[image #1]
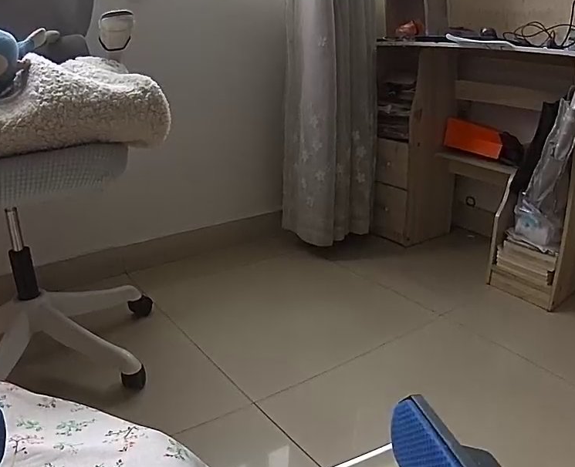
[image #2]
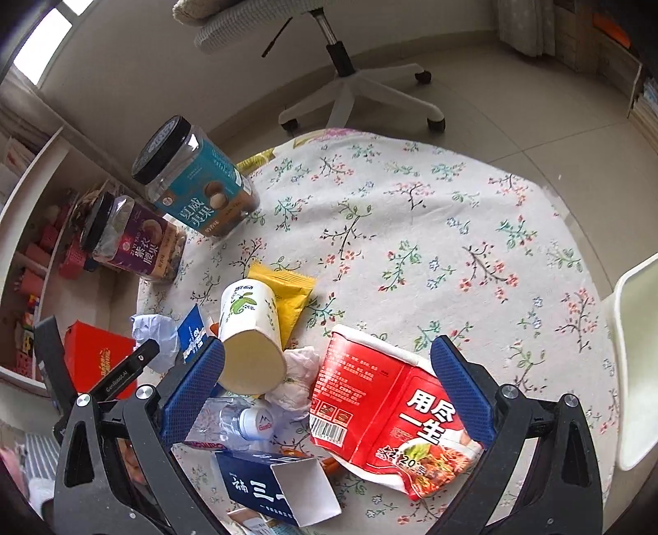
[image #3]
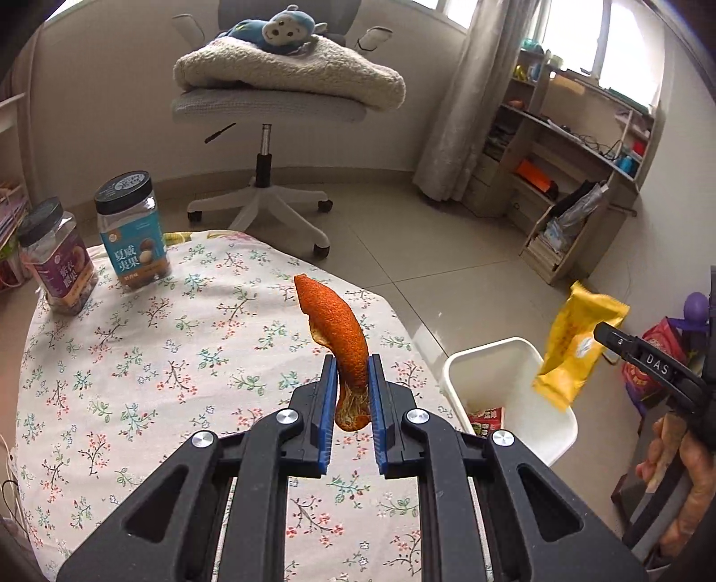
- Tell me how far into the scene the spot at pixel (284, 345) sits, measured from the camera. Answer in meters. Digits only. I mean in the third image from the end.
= 1.08
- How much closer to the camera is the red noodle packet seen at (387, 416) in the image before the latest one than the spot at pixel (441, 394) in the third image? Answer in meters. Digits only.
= 0.18
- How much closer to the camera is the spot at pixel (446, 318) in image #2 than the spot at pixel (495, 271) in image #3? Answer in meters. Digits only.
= 0.90
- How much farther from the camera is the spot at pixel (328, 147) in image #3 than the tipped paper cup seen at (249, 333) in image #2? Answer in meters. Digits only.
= 1.06
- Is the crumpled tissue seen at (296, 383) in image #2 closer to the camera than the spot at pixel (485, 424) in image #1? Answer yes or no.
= yes
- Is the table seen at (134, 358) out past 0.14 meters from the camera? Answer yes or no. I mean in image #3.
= yes
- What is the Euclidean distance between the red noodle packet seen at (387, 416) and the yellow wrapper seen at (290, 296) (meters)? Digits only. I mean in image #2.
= 0.14
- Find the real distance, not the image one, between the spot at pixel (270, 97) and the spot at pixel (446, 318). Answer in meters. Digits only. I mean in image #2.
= 1.13
